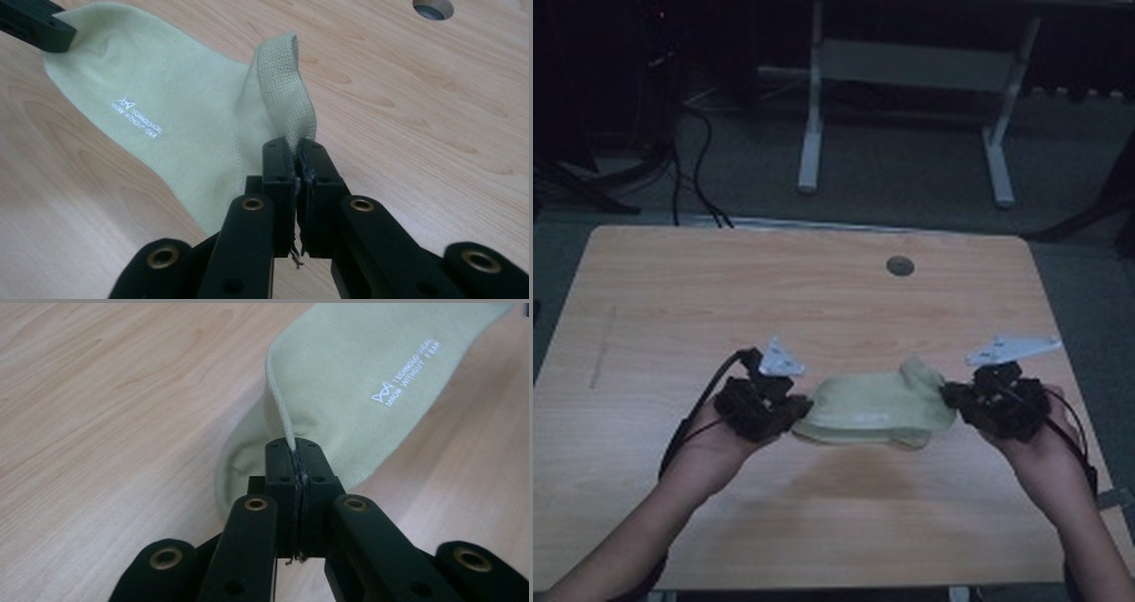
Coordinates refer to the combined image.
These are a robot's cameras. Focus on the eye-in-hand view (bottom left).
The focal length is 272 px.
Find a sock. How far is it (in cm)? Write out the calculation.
Pixel: (350, 383)
Opposite edges: (277, 337), (404, 439)
Span in pixels = √((404 - 277)² + (439 - 337)²) = 163 px
True span ≈ 6.7 cm
Depth = focal length · true span / span in pixels = 272 · 6.7 / 163 = 11.2 cm
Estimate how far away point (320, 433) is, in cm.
11.4
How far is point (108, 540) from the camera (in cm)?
18.5
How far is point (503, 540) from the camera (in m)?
0.203
